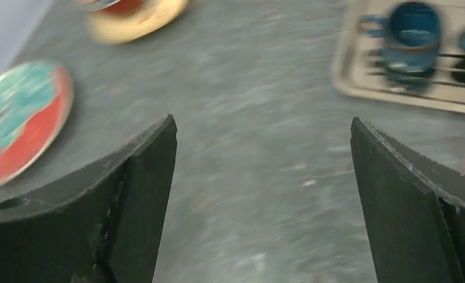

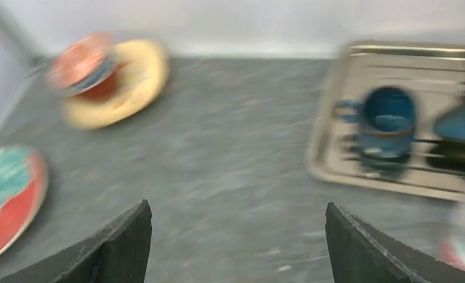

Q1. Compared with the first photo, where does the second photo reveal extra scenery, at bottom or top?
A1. top

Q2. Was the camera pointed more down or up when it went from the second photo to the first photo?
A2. down

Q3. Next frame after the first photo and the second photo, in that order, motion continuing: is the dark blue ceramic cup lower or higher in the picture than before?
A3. lower

